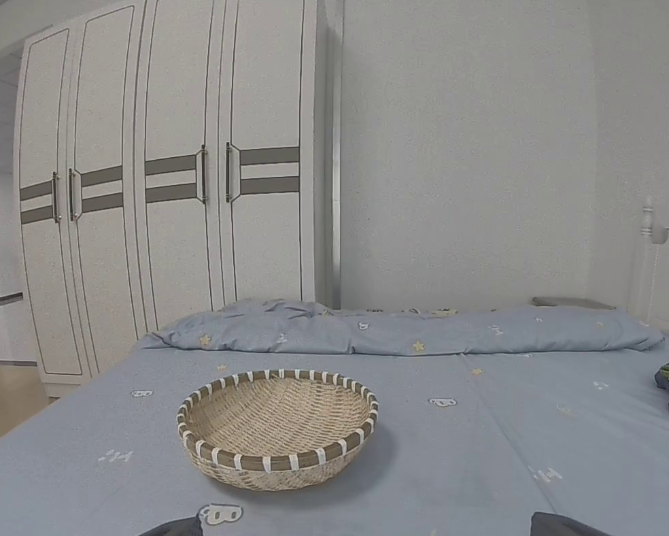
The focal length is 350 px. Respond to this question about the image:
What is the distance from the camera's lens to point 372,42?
1865 millimetres

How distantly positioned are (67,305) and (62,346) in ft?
0.745

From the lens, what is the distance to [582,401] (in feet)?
1.848

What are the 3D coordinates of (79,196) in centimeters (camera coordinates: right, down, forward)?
(-118.3, -37.6, 149.1)

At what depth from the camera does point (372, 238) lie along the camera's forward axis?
1961mm

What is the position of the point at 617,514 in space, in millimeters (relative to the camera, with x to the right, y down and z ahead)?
(329, 270, 263)

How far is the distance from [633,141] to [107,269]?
2649mm

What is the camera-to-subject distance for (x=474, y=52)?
1.834m

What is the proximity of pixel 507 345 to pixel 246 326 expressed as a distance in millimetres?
754

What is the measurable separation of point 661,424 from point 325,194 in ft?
5.702

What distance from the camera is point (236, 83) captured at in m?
1.422

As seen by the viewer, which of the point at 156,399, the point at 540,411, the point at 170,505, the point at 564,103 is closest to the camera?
the point at 170,505

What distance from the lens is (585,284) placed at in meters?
1.892

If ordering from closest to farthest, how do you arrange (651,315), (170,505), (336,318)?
(170,505) → (336,318) → (651,315)

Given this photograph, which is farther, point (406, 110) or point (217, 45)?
point (406, 110)

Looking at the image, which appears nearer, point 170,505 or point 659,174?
point 170,505

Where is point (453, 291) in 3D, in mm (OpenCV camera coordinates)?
(678, 120, 1948)

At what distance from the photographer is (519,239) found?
1904mm

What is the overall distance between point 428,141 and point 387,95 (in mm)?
337

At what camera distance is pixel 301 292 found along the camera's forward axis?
4.845 ft

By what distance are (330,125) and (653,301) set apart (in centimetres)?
182.4

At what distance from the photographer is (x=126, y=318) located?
4.992ft

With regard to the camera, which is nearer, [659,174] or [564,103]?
[659,174]
